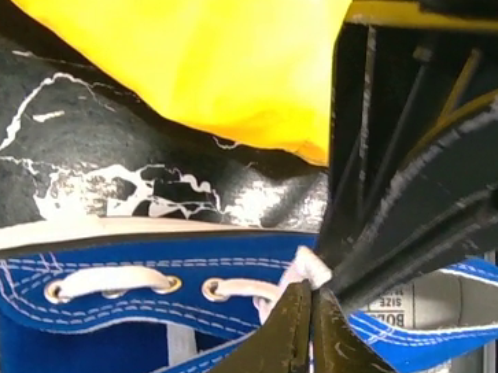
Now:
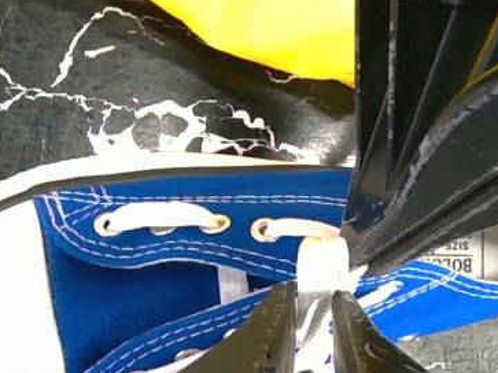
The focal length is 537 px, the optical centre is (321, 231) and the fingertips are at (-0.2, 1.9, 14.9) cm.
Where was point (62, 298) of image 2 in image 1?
[9, 369]
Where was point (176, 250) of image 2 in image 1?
[128, 310]
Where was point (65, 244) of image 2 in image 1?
[14, 313]
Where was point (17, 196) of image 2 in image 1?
out of view
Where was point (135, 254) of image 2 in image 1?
[87, 318]
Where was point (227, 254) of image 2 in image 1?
[179, 312]
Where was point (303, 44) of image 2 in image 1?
[253, 114]
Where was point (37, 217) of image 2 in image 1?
out of view
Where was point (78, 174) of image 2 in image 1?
[28, 242]
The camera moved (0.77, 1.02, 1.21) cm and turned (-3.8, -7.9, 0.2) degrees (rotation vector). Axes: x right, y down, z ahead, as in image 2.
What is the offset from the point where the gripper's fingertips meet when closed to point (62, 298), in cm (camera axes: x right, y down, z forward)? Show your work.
Same point in image 1: (9, 369)
Lens distortion: small
Without the rotation = (9, 369) rotated by (3.8, 7.9, -0.2) degrees = (105, 325)
Disparity in x = 105 - 62 = 43 px
Pixels from centre = 105 - 321 = -216 px
Depth = (focal length · move right - pixels from centre · move ahead) / disparity = (537 · 0.77 - (-216) · 1.21) / 43 = (413.49 - (-261.36)) / 43 = 674.85 / 43 = 15.7 cm
Right of the camera = (x - centre x) · depth / focal length = (62 - 321) · 15.7 / 537 = -7.6 cm
Down from the camera = (y - centre y) · depth / focal length = (298 - 231) · 15.7 / 537 = 2.0 cm
From the fingertips = (right, down, depth) - fingertips = (-7.6, 2.0, 15.7) - (-0.2, 1.9, 14.9) = (-7.4, 0.1, 0.8) cm
Between the fingers? no
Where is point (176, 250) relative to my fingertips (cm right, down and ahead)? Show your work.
Same point in image 1: (128, 310)
Lens distortion: small
Without the rotation = (128, 310) rotated by (3.8, 7.9, -0.2) degrees = (209, 272)
Disparity in x = 209 - 176 = 33 px
Pixels from centre = 209 - 321 = -112 px
Depth = (focal length · move right - pixels from centre · move ahead) / disparity = (537 · 0.77 - (-112) · 1.21) / 33 = (413.49 - (-135.52)) / 33 = 549.01 / 33 = 16.6 cm
Right of the camera = (x - centre x) · depth / focal length = (176 - 321) · 16.6 / 537 = -4.5 cm
Down from the camera = (y - centre y) · depth / focal length = (250 - 231) · 16.6 / 537 = 0.6 cm
From the fingertips = (right, down, depth) - fingertips = (-4.5, 0.6, 16.6) - (-0.2, 1.9, 14.9) = (-4.3, -1.3, 1.7) cm
Between the fingers? no
